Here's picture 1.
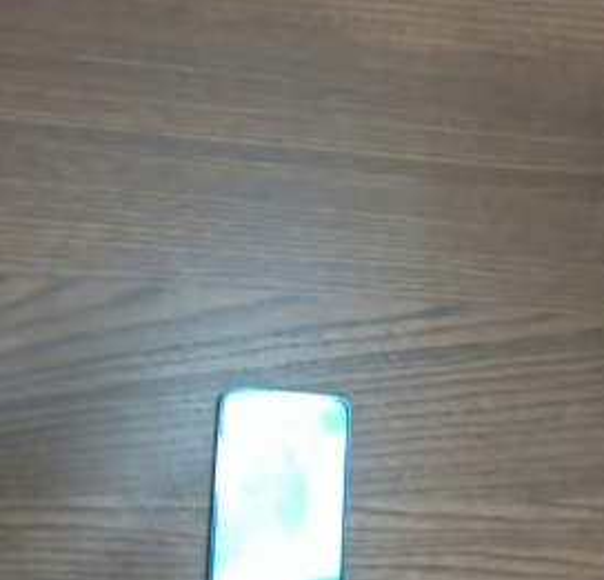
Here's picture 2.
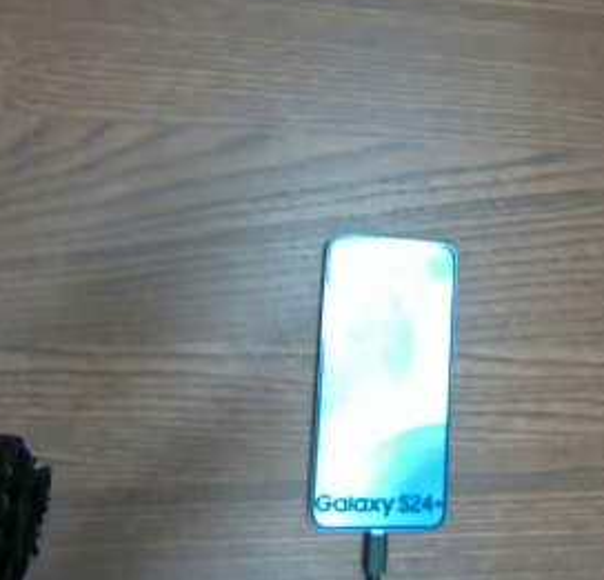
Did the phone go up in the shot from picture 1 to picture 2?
yes
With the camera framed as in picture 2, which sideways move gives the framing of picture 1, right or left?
right
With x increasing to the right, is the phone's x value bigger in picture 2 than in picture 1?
yes
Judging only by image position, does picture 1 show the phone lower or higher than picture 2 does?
lower
